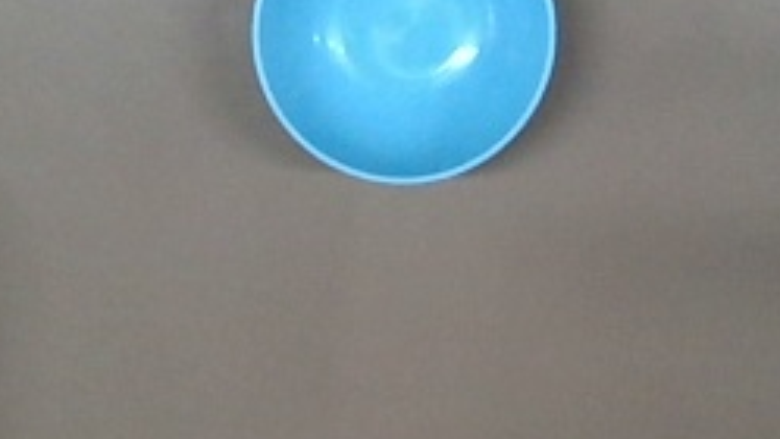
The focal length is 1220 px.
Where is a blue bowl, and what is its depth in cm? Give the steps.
Pixel: (405, 32)
Endpoints: (252, 34), (559, 34)
Size in pixels = 559 - 252 = 307 px
True size: about 13.8 cm
Depth = focal length * true size / size in pixels = 1220 * 13.8 / 307 = 54.8 cm
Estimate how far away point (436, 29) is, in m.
0.587
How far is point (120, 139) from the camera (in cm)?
61.4
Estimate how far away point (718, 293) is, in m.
0.609
